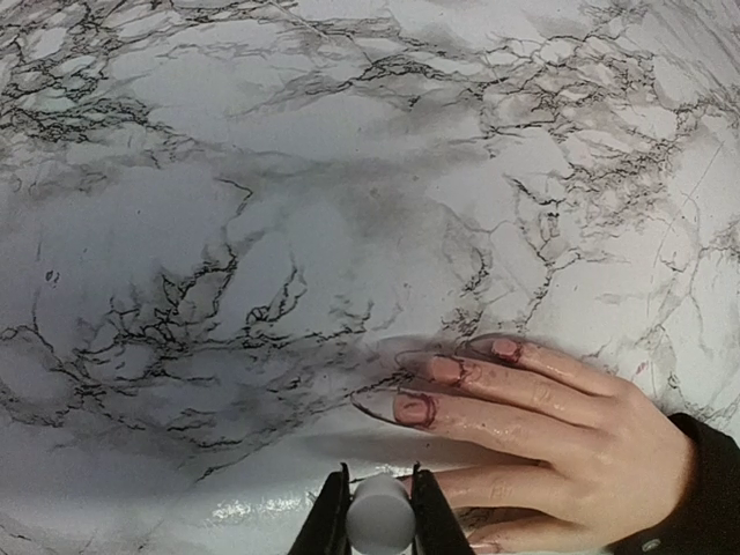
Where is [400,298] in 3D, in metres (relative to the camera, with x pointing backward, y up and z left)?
(-0.153, -0.005, -0.009)

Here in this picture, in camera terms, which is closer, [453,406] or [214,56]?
[453,406]

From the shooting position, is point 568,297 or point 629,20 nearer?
point 568,297

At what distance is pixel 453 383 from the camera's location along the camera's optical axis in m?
0.139

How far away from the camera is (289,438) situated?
13.9 centimetres

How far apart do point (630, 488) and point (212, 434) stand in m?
0.179

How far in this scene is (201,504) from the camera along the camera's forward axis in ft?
0.421

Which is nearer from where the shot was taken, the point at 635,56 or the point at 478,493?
the point at 478,493

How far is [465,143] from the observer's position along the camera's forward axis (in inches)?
6.57

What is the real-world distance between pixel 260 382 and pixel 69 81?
0.170 metres

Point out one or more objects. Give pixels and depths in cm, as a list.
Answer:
- white round cap (380, 523): 6.8 cm

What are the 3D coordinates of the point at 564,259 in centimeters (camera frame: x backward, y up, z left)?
(-17.3, 1.2, -9.0)

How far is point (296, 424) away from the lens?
5.52 inches

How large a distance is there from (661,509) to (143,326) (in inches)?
9.77

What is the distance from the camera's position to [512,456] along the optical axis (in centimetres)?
14.7

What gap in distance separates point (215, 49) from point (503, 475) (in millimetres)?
218

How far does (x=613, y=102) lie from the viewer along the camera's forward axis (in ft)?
0.639

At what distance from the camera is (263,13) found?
0.501 ft
